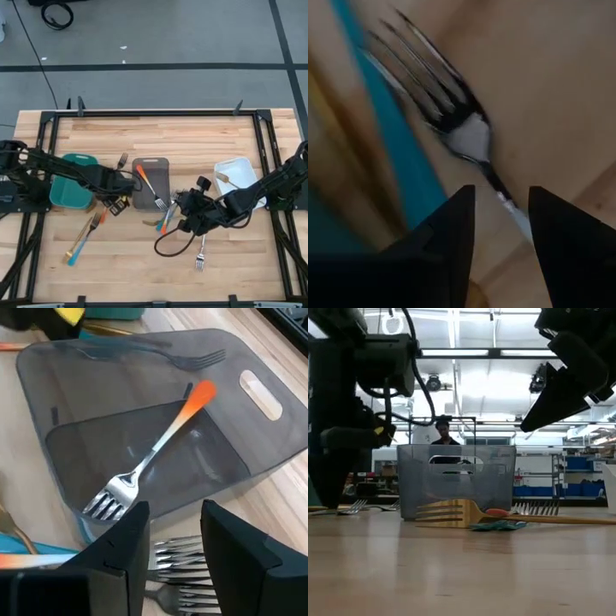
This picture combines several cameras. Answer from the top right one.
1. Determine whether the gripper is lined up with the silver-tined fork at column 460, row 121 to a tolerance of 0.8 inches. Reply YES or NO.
NO
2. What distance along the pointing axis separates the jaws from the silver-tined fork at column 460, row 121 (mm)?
Something like 9 millimetres.
